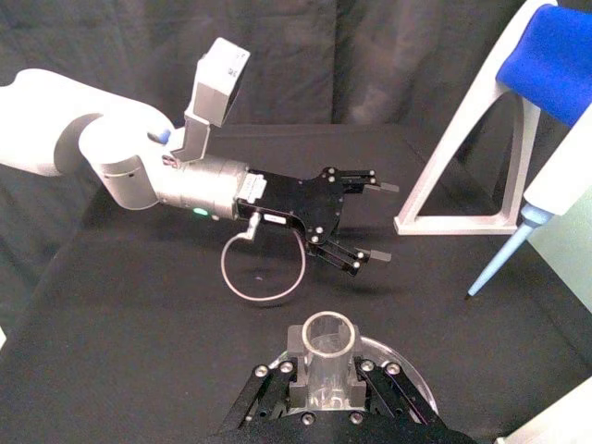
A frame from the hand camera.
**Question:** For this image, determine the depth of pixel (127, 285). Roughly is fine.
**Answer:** 40 centimeters

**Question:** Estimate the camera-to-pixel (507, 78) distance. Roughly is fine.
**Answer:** 34 centimeters

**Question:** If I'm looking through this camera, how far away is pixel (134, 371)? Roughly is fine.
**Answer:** 33 centimeters

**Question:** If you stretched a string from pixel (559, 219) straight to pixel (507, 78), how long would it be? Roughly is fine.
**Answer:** 58 centimeters

